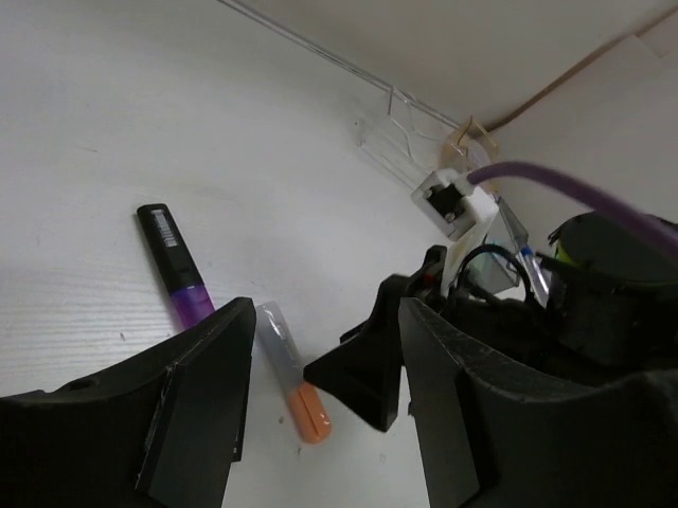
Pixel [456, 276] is 16.8 cm above the tabletop.
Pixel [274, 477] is 0.0 cm above the tabletop.
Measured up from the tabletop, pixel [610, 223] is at 25.3 cm.
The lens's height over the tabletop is 29.1 cm.
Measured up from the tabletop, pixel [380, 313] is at 12.9 cm.
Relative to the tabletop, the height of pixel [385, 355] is 11.5 cm.
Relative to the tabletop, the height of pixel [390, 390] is 10.6 cm.
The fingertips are 18.3 cm off the tabletop.
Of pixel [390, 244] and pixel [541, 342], pixel [390, 244] is lower.
